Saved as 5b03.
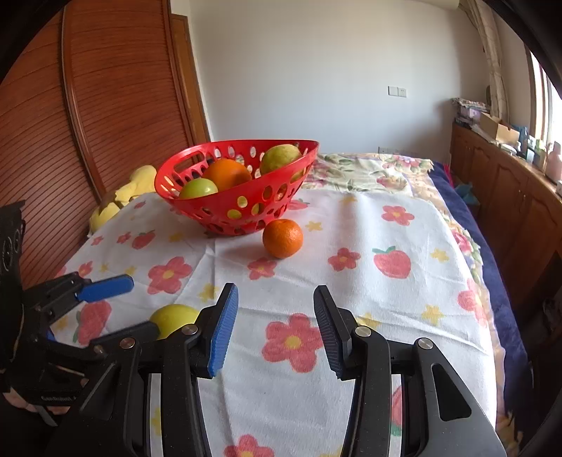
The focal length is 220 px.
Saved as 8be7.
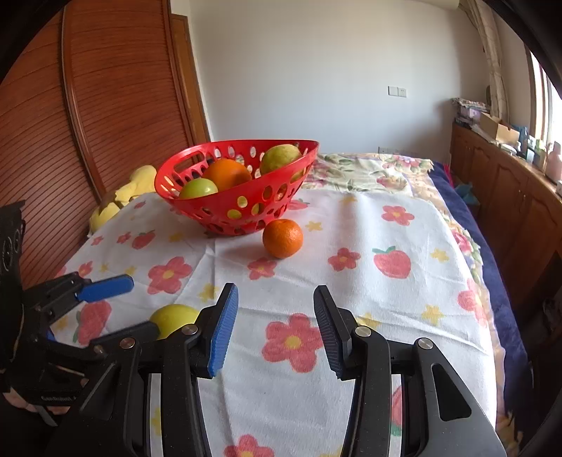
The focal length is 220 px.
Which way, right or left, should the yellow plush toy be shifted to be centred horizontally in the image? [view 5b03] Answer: right
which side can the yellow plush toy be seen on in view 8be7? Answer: left
